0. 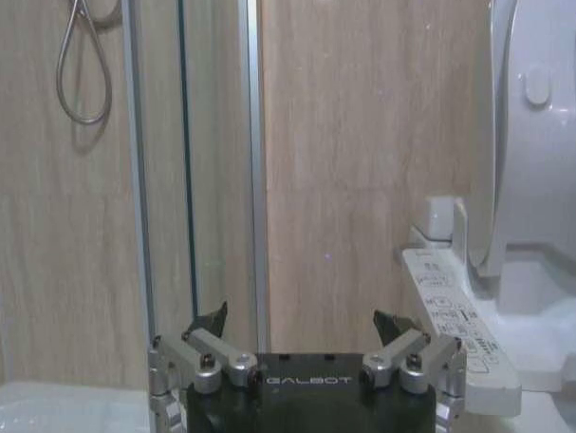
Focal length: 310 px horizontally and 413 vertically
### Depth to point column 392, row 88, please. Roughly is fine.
73 centimetres

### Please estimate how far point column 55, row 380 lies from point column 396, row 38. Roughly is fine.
119 centimetres

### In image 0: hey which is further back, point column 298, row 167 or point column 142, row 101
point column 298, row 167

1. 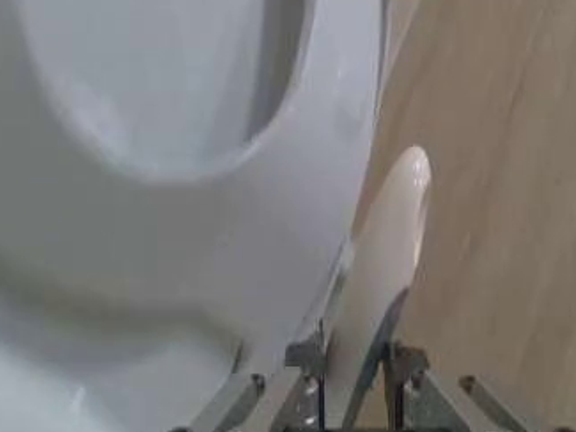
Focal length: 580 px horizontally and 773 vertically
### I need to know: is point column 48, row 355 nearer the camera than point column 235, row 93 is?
yes

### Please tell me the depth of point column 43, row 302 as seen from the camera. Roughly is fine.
37 centimetres

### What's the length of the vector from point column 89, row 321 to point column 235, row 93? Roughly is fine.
17 centimetres

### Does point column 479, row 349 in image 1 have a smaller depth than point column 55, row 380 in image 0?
yes

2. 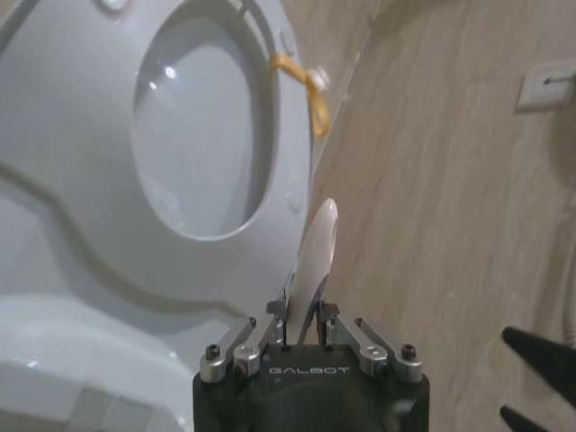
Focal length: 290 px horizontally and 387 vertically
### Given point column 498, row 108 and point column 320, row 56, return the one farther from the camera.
point column 320, row 56

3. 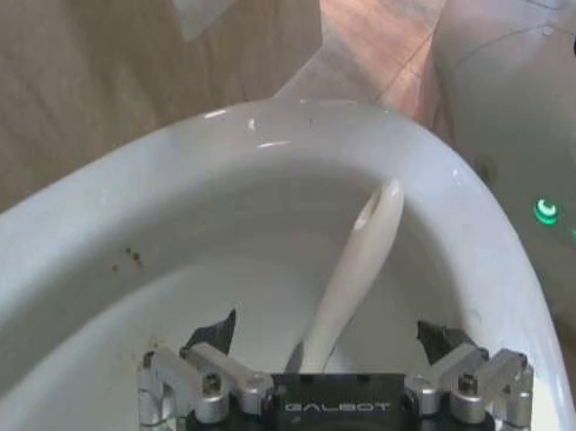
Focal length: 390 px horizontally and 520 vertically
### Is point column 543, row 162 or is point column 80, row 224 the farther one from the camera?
point column 543, row 162

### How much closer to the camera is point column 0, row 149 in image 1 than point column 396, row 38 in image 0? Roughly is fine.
40 centimetres

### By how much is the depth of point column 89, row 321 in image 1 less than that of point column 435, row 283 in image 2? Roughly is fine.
21 centimetres

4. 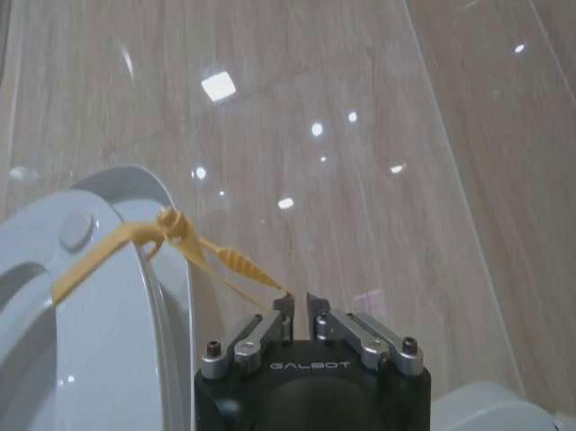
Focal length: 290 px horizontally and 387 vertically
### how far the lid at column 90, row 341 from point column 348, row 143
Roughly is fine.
42 centimetres

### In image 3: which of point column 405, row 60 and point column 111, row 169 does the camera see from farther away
point column 405, row 60

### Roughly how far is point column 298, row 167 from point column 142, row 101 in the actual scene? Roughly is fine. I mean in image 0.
47 centimetres

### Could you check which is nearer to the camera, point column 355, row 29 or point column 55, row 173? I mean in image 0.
point column 355, row 29

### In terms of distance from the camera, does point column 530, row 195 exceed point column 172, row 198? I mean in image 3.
yes

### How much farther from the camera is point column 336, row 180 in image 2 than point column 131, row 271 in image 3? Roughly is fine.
62 centimetres

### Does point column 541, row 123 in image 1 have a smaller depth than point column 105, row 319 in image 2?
no

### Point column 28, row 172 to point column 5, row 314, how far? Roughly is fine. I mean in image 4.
59 centimetres

